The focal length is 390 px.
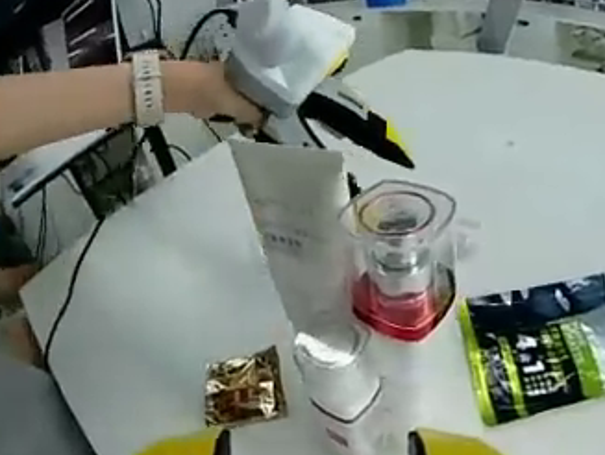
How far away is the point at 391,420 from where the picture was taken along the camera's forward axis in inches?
7.35

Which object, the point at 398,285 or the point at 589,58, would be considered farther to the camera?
the point at 589,58

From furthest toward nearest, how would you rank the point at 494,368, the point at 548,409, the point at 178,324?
the point at 178,324 → the point at 494,368 → the point at 548,409

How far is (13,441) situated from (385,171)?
505 mm

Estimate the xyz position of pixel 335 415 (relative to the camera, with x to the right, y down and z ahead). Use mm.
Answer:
(14, 85, 161)

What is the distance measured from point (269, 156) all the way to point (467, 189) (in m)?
0.334

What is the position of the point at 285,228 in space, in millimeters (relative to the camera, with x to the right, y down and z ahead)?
(-7, 0, 168)

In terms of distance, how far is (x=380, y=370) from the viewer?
159mm

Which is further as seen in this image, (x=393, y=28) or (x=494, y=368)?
(x=393, y=28)

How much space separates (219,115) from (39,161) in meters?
0.462

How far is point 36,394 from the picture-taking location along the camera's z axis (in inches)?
11.55

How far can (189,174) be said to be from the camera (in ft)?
2.070

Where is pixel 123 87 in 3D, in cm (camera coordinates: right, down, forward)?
(-14.0, -11.1, 26.9)

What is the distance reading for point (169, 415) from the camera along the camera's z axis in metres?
0.269

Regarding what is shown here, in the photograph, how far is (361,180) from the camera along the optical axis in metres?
0.486

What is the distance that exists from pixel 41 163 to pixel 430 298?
2.082 ft

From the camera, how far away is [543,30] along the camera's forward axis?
1639 mm

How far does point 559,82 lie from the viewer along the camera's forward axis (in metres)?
0.680

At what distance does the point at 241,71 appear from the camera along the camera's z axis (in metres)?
0.246

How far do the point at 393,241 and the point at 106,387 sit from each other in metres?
0.306

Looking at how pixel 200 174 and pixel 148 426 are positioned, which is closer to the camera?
pixel 148 426

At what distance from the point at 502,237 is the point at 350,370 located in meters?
0.268

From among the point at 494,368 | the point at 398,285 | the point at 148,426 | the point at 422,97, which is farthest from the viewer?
the point at 422,97
